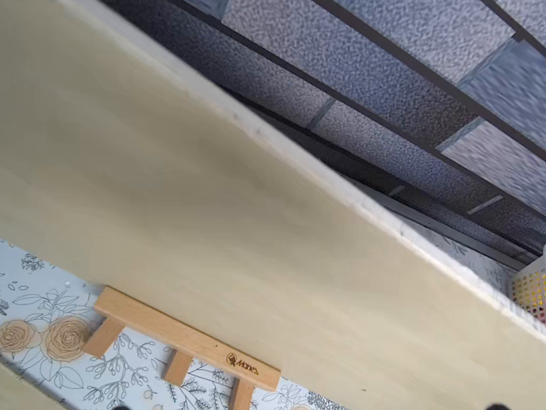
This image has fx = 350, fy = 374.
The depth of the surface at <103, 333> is 35.2 centimeters.
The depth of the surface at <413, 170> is 58.1 centimeters.
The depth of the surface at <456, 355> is 19.3 centimeters.
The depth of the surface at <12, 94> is 14.7 centimeters.
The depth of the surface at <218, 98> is 11.4 centimeters.
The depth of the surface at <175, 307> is 29.5 centimeters.
